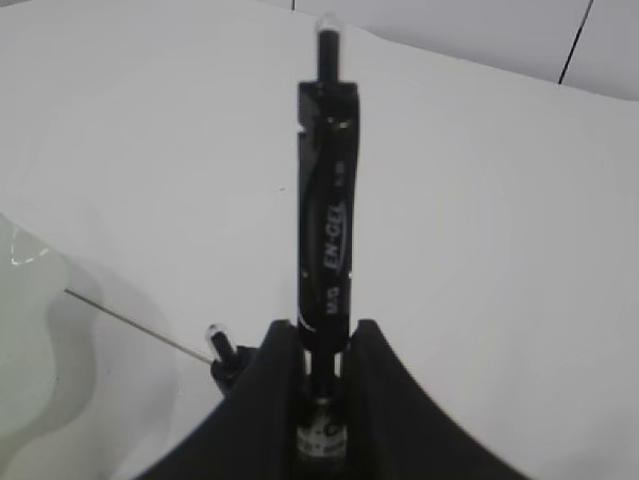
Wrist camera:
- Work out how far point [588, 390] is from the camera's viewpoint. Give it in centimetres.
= 29.8
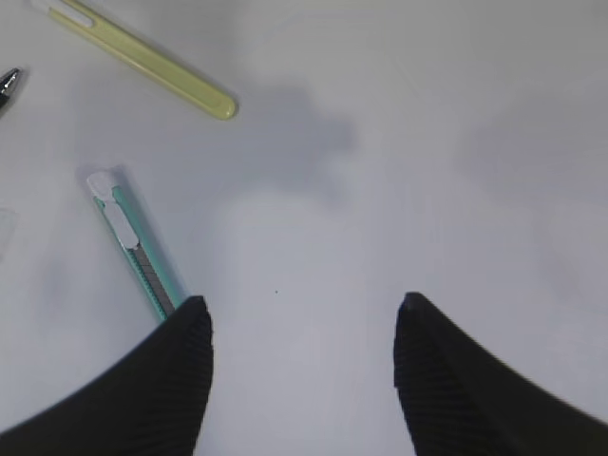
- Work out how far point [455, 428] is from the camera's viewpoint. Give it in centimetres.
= 8.0
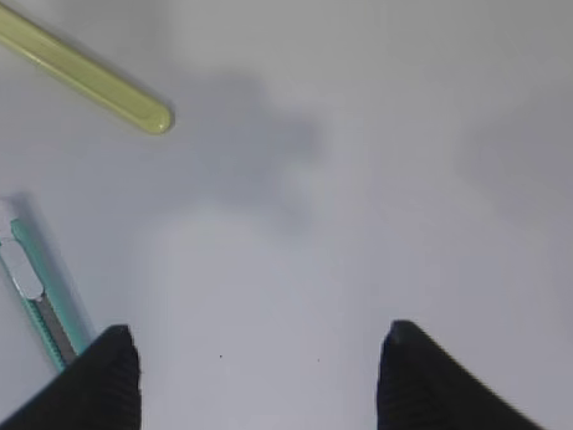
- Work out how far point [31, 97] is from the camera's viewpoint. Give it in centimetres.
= 28.4
